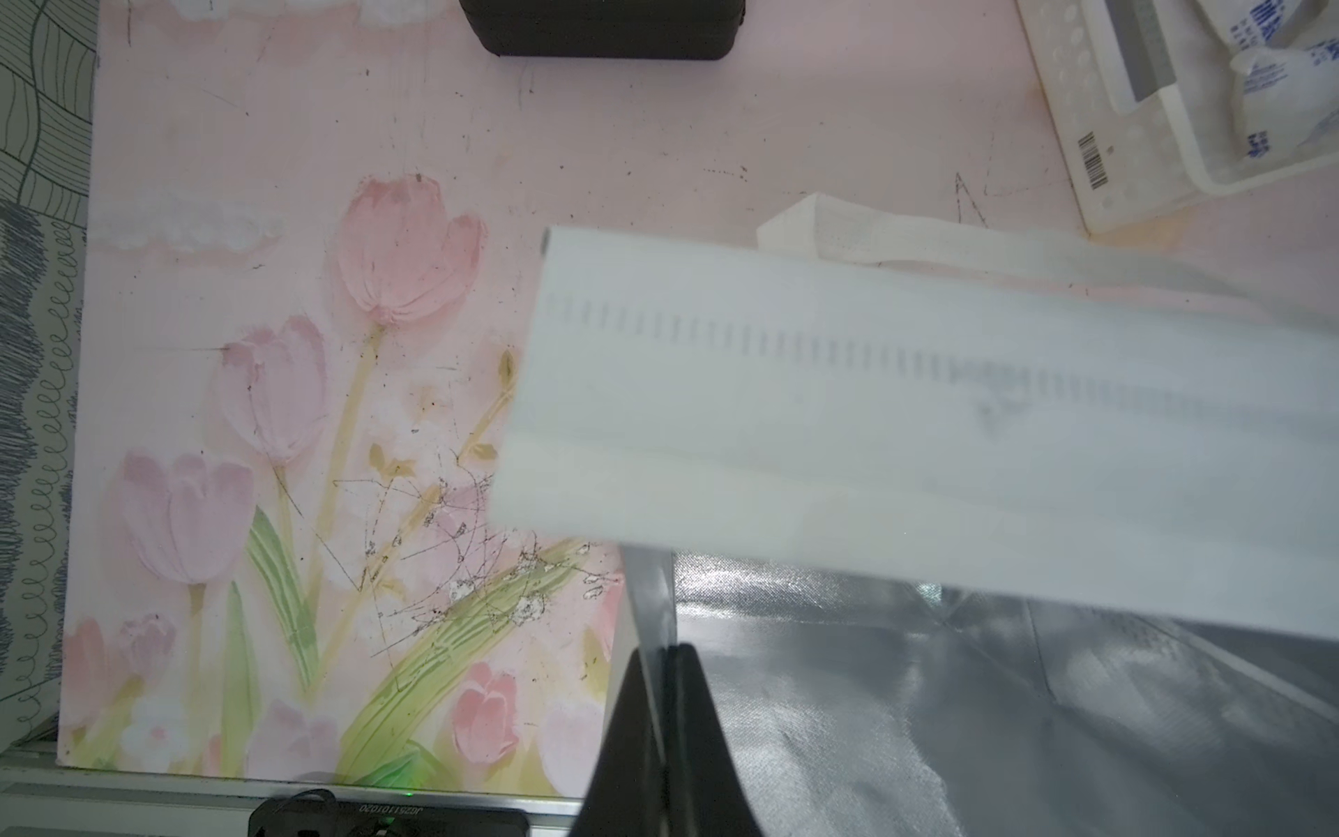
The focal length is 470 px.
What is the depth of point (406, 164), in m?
0.355
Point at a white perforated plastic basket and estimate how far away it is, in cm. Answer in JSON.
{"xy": [1155, 155], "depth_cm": 27.2}
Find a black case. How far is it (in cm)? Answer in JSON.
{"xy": [690, 30], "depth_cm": 31.9}
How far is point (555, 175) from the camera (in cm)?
35.3
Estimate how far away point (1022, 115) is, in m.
0.349
